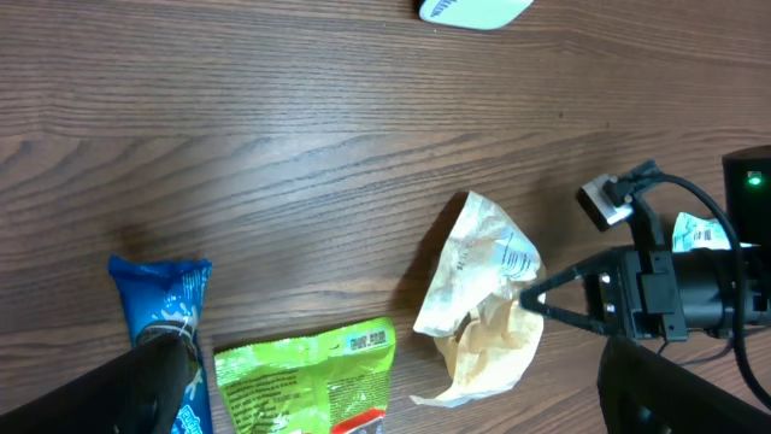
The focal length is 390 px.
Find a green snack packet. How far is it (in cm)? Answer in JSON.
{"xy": [304, 385], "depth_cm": 30.2}
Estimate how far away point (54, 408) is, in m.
0.061
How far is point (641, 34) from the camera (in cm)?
43.4
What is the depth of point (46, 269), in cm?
25.2
